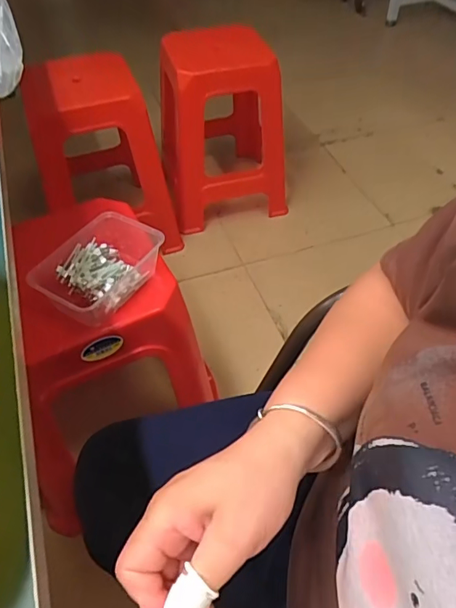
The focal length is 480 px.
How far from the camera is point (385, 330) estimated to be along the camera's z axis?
0.359m

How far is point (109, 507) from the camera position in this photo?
0.526m

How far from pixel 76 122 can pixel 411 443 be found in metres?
1.067

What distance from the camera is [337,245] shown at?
1.386m

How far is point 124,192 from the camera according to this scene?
159.9 centimetres

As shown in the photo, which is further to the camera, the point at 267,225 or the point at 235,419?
the point at 267,225

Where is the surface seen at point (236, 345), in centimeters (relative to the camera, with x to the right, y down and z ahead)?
(2.0, 10.2, 116.6)

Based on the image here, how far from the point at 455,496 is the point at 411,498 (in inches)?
0.81

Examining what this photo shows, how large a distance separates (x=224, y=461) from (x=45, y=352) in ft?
1.344

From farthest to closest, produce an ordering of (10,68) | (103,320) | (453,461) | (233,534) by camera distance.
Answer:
(103,320) > (10,68) > (233,534) > (453,461)

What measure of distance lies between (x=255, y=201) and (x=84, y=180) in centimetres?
58.5

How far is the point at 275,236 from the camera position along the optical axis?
141.4 centimetres

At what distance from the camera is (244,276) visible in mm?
1326

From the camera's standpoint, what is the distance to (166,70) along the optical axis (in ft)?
4.173

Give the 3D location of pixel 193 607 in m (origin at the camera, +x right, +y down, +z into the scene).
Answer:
(-0.018, 0.160, 0.251)

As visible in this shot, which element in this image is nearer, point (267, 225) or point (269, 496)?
point (269, 496)

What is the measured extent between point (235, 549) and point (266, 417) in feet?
0.275

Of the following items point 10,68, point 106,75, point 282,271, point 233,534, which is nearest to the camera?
point 233,534

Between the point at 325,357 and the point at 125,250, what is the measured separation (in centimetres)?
44.2

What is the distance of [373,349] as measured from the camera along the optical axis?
13.60 inches

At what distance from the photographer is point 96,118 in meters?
1.089

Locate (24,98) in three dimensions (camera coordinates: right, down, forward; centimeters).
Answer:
(-44.8, -45.2, 104.6)
